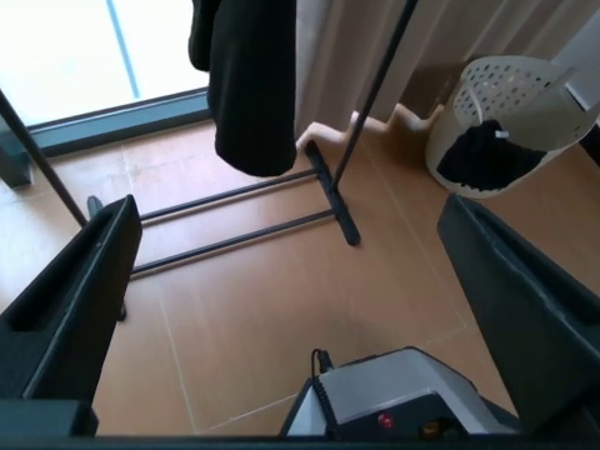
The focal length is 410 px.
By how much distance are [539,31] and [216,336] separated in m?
1.437

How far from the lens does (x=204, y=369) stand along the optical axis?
1050 millimetres

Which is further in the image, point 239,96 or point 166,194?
point 166,194

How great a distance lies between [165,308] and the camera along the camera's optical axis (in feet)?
3.616

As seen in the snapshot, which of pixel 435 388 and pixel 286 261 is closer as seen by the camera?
pixel 435 388

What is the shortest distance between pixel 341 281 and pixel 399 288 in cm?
17.5

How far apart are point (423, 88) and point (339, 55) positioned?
1.287 ft

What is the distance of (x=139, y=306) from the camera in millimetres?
1089

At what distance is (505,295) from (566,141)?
1.348m

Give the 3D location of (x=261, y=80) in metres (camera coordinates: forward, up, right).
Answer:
(0.498, 0.177, -0.048)

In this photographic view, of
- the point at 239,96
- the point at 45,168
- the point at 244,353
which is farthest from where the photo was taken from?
the point at 244,353

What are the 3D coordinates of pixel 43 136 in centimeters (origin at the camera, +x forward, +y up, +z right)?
(118.1, 27.2, -78.9)

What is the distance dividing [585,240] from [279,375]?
113.4 centimetres

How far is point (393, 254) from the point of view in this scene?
4.273 feet

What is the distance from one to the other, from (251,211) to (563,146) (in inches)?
36.84

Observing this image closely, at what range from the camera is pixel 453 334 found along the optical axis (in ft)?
4.002

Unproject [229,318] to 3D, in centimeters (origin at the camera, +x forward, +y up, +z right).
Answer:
(112.2, -25.7, -19.9)

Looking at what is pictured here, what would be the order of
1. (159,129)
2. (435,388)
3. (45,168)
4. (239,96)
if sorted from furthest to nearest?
1. (159,129)
2. (435,388)
3. (45,168)
4. (239,96)

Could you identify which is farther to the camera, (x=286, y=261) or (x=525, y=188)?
(x=525, y=188)

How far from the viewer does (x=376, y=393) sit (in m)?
0.854

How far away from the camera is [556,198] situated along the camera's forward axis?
1522mm

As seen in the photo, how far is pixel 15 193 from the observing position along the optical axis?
116.2 centimetres

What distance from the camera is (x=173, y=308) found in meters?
1.106
